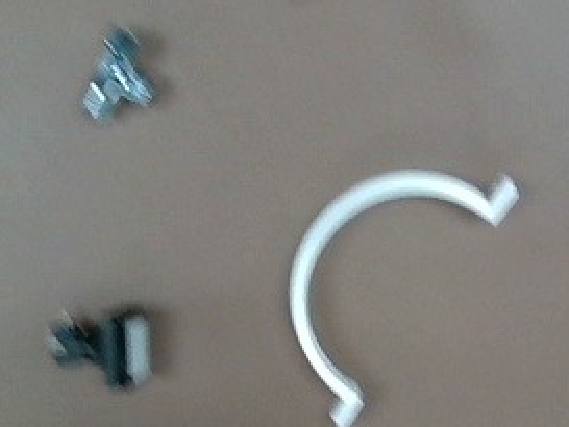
sensor-to-spot at column 180, row 221 distance	54.8 centimeters
sensor-to-spot at column 251, row 419 distance	55.9 centimeters
sensor-to-spot at column 163, row 398 distance	56.3 centimeters
sensor-to-spot at column 469, row 365 distance	53.9 centimeters
sensor-to-spot at column 165, row 253 distance	55.2 centimeters
sensor-to-spot at column 334, row 188 distance	53.5 centimeters
camera-to-spot at column 201, row 98 distance	53.8 centimeters
Euclidean the spot at column 165, row 253–the spot at column 251, row 419	12.9 centimeters
